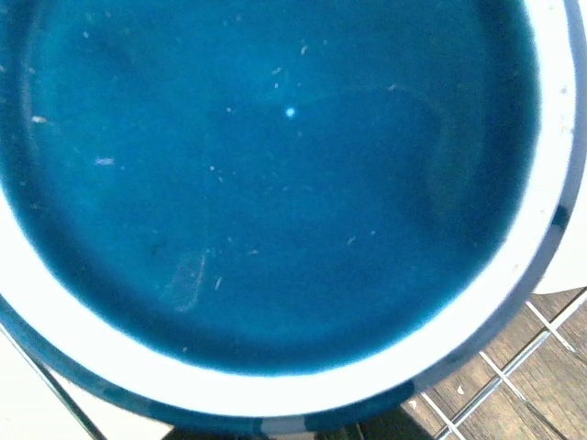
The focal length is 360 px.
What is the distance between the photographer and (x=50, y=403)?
16.5cm

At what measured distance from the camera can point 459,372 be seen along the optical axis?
17.6 centimetres

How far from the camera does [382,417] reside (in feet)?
0.173

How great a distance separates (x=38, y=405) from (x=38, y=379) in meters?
0.012

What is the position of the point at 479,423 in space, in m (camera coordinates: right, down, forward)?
(0.093, 0.101, 0.176)

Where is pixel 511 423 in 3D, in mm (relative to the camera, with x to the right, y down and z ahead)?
(110, 102, 177)

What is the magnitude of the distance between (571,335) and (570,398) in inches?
1.24

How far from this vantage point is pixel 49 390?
0.543 ft

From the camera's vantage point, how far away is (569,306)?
182mm

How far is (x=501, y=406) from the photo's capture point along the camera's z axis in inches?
6.98

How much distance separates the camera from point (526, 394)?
0.178 m

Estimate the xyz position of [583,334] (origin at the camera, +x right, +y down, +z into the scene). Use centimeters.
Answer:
(14.9, 5.8, 18.1)

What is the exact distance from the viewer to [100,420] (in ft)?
0.545

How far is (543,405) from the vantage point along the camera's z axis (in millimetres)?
178
